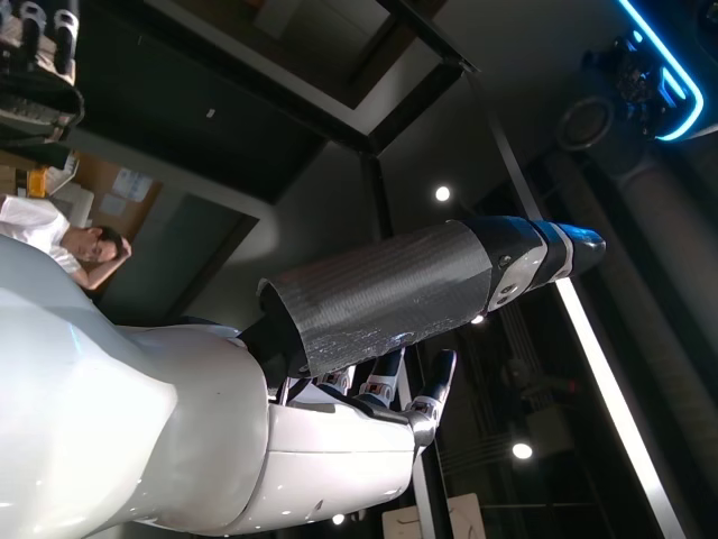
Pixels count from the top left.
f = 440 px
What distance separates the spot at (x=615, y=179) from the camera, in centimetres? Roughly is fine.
300 cm

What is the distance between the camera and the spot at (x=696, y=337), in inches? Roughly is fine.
98 in

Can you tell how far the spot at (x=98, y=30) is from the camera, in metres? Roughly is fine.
2.67 m

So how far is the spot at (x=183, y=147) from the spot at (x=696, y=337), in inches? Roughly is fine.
145 in

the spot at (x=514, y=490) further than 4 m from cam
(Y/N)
N

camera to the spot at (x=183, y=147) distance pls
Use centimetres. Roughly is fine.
344 cm

